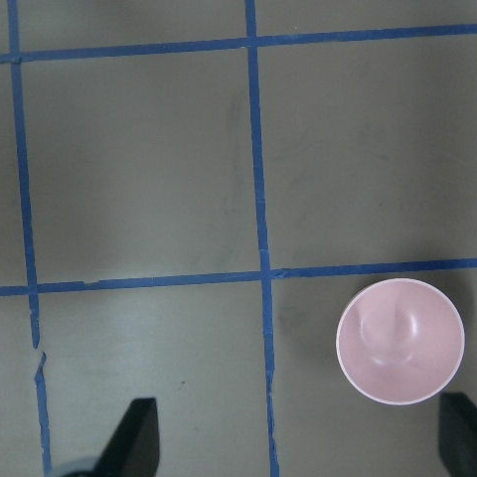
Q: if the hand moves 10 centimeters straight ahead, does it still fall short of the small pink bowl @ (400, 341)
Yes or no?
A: yes
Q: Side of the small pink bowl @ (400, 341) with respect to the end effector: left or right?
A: right
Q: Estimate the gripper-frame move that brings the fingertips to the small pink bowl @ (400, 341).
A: right by 13.0 centimeters, down by 8.0 centimeters, forward by 31.2 centimeters
